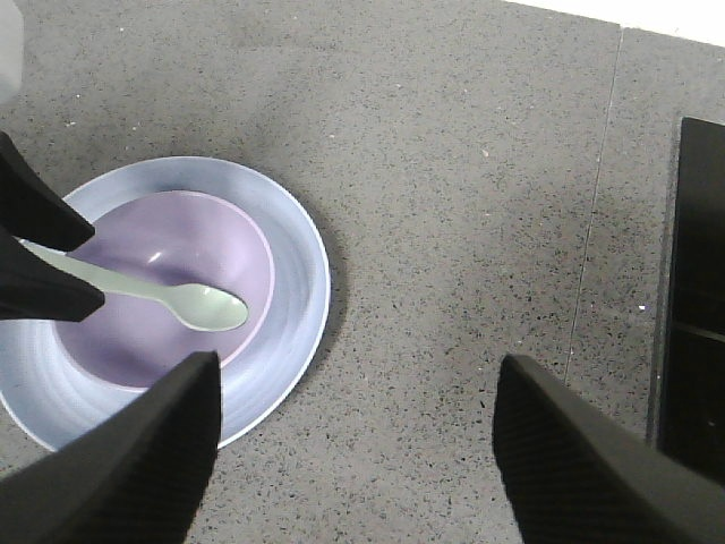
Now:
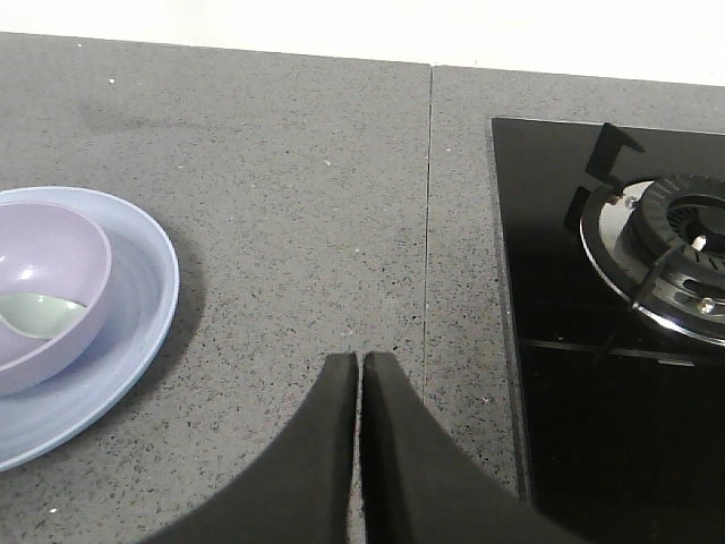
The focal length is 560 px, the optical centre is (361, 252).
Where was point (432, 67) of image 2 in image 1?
[621, 29]
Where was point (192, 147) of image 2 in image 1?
[345, 112]
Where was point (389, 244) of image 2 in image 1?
[539, 268]
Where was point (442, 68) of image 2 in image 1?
[634, 33]
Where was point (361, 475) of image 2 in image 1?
on the gripper
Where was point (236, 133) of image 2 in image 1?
[391, 98]
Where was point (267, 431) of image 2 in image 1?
[398, 459]
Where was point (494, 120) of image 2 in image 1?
[685, 121]
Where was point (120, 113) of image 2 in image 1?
[276, 56]
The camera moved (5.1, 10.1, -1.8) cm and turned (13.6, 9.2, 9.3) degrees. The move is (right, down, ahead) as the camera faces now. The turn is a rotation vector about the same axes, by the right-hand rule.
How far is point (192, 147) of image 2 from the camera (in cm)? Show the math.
Same point in image 1: (345, 112)
Lens distortion: small
Without the rotation = (345, 112) rotated by (-13.6, -9.2, -9.3) degrees = (244, 258)
Disparity in y = 258 − 147 = 111 px
Pixels from centre = 258 − 252 = 6 px
Depth = (focal length × move down − pixels from centre × move ahead) / disparity = (560 × 10.1 − 6 × (-1.8)) / 111 = (5656 − (-10.8)) / 111 = 5666.8 / 111 = 51.1 cm
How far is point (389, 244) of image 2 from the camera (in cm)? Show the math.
Same point in image 1: (539, 268)
Lens distortion: small
Without the rotation = (539, 268) rotated by (-13.6, -9.2, -9.3) degrees = (459, 379)
Disparity in y = 379 − 244 = 135 px
Pixels from centre = 379 − 252 = 127 px
Depth = (focal length × move down − pixels from centre × move ahead) / disparity = (560 × 10.1 − 127 × (-1.8)) / 135 = (5656 − (-228.6)) / 135 = 5884.6 / 135 = 43.6 cm
